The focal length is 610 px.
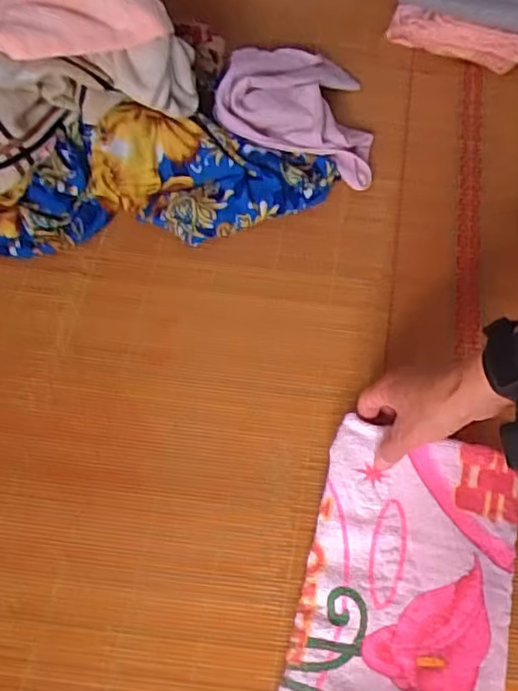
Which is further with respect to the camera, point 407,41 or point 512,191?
point 407,41

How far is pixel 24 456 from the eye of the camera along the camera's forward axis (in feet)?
1.861

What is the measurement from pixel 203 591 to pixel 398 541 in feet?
0.544

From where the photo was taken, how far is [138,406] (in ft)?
1.915

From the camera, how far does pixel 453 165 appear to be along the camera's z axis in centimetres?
72.2

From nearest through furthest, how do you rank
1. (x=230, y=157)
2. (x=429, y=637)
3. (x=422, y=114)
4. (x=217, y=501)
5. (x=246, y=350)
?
(x=429, y=637), (x=217, y=501), (x=246, y=350), (x=230, y=157), (x=422, y=114)

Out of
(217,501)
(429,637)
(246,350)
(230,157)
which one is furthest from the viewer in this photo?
(230,157)

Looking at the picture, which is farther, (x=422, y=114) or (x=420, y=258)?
(x=422, y=114)

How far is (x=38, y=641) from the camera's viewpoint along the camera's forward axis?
48.6 centimetres

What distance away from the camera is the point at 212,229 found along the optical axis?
0.662 meters

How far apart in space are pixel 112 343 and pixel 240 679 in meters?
0.326

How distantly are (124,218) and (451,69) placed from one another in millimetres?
464

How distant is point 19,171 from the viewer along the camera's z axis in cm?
64.7

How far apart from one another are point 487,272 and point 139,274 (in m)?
0.366

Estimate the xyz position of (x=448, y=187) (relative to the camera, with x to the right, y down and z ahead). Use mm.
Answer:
(219, -181, 705)

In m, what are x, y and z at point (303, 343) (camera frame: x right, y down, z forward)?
(0.045, 0.000, 0.609)

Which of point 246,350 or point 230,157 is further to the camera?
point 230,157

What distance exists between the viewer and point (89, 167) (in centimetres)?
67.6

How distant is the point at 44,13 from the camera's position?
2.046 ft

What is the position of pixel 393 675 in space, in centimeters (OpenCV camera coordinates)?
(9.9, 24.6, 43.1)

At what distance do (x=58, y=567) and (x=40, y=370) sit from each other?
0.188m

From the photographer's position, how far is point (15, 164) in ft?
2.099

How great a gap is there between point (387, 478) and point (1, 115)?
505 mm
